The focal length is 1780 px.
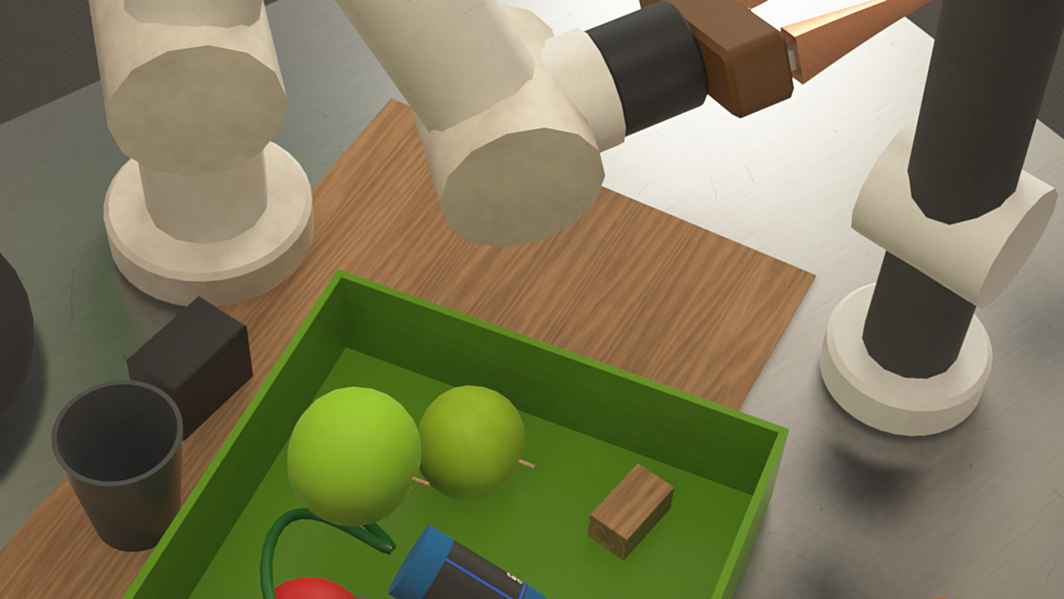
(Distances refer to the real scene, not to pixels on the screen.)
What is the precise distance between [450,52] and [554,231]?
0.513ft

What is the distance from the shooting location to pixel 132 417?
106.2cm

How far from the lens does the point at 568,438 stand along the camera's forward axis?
3.726ft

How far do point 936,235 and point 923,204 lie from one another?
0.020 m

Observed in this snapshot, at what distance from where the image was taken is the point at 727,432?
107.7 centimetres

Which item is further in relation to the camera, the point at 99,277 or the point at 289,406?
the point at 99,277

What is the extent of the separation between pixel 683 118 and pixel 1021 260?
33.8 centimetres

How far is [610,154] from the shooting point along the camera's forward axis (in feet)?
4.281

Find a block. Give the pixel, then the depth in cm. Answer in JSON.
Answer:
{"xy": [630, 511], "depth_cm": 107.3}

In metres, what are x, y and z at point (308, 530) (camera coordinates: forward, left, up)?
(1.084, 0.136, -0.141)

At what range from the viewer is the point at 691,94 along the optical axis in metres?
1.155

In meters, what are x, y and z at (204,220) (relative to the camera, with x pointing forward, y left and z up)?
(1.167, 0.216, 0.052)

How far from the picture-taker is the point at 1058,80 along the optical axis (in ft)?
8.156

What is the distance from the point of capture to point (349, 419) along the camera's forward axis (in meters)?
0.992

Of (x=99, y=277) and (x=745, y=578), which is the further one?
(x=99, y=277)

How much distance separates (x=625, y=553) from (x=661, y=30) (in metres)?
0.336

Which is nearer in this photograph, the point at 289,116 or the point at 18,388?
the point at 18,388

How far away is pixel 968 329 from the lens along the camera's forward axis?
116.7cm
